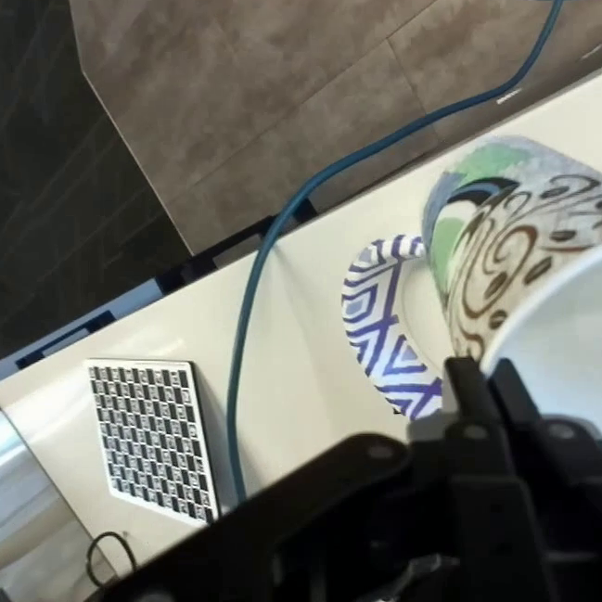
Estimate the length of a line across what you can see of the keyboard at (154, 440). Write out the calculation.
Physical size: about 20.9 cm
Edge pixels: (137, 360), (171, 515)
Size in pixels = sqrt((171 - 137)^2 + (515 - 360)^2) = 159 px
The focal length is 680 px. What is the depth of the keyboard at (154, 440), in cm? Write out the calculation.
Depth = focal length * physical size / size in pixels = 680 * 20.9 / 159 = 89.4 cm
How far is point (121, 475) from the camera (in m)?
1.000
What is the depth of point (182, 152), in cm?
221.0
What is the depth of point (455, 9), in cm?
130.0
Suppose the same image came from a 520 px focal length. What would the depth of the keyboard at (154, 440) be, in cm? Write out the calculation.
Depth = focal length * physical size / size in pixels = 520 * 20.9 / 159 = 68.4 cm
